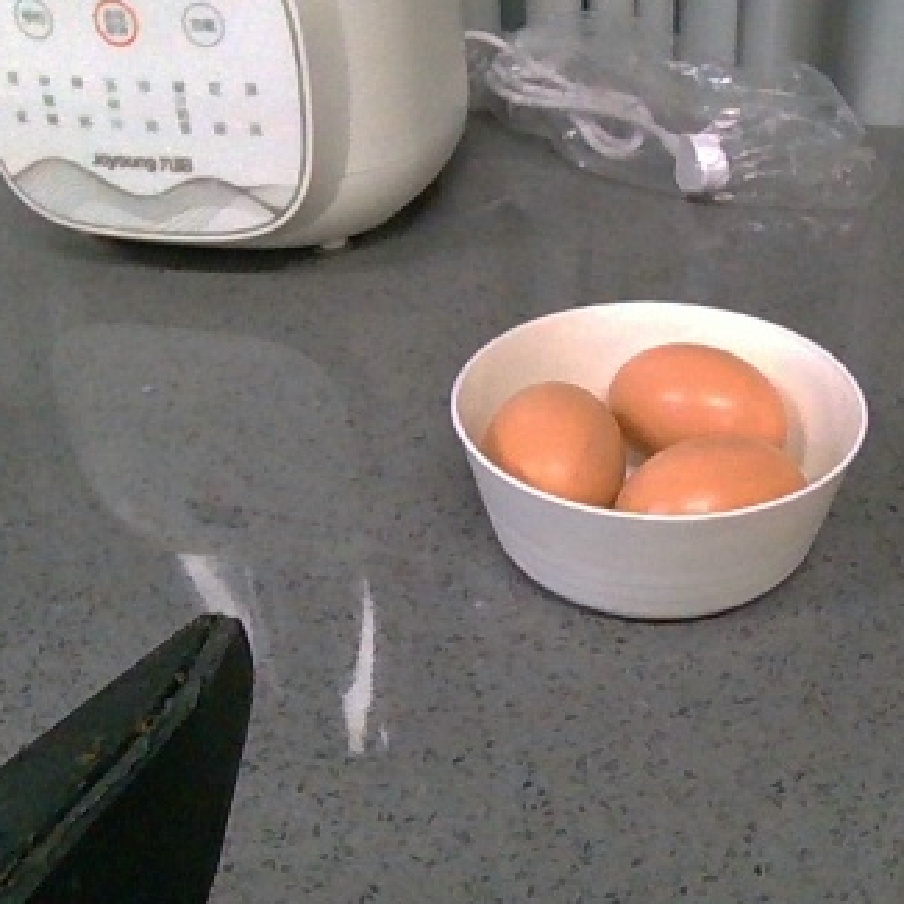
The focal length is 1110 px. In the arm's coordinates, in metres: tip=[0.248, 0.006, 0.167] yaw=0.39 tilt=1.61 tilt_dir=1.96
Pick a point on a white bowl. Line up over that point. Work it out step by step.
White bowl: at (657, 552)
Going straight down, the gripper lands: below the picture
Gap right in the picture ≈ 0.007 m
Gap up in the picture ≈ 0.154 m
Picture right, in the arm's axes = (cos(yaw), sin(yaw)) = (cos(0.39), sin(0.39)) = (0.925, 0.380)
Picture up, in the arm's axes = (-sin(yaw), cos(yaw)) = (-0.380, 0.925)
Move = gap right · picture right + gap up · picture up = 0.007 · (0.925, 0.380) + 0.154 · (-0.380, 0.925) = (-0.052, 0.145) m
New position = tip + move = (0.248, 0.006) + (-0.052, 0.145) = (0.196, 0.151) m
Length of the move = √((-0.052)² + 0.145²) = 0.154 m
Lined up to begin with (within 0.02 m)? 0.154 ≥ 0.02, so no
